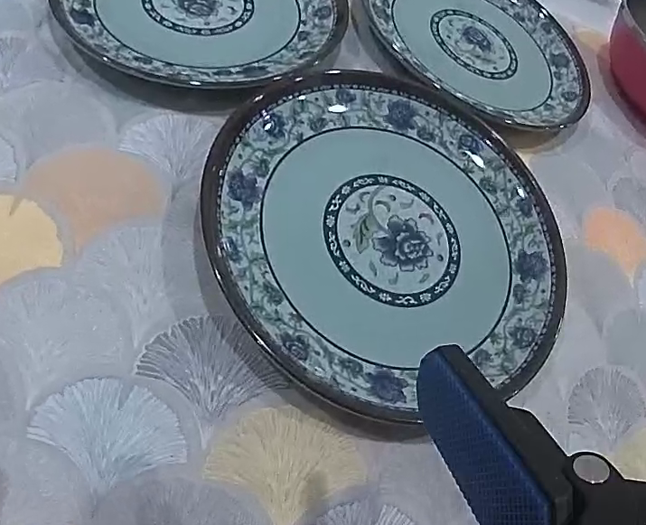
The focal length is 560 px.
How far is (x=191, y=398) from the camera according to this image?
0.195 metres

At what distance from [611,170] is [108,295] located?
1.028 ft

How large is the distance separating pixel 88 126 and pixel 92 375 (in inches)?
4.65

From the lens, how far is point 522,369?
22.4 cm

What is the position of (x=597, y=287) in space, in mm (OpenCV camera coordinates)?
(153, 18, 280)

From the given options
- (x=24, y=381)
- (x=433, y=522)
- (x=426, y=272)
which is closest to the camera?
(x=24, y=381)

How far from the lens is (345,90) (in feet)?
0.894

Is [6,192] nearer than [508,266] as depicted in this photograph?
Yes

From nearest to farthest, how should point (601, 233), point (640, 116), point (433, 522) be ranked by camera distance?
1. point (433, 522)
2. point (601, 233)
3. point (640, 116)

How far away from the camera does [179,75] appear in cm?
25.5

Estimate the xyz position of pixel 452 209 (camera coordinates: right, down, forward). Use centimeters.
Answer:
(6.5, -2.5, 27.0)

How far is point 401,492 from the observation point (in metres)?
0.201

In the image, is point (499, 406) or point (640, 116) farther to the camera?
point (640, 116)

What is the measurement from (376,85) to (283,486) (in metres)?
0.197

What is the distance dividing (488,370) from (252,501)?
0.109 meters

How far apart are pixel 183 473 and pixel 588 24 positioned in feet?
1.632

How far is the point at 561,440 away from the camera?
232mm

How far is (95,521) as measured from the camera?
164 millimetres

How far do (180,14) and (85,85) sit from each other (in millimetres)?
77

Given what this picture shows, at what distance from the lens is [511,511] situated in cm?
8.1

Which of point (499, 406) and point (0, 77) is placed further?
point (0, 77)

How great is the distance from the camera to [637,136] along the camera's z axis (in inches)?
14.35

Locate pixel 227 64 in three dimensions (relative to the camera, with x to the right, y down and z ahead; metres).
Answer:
(-0.048, -0.103, 0.273)
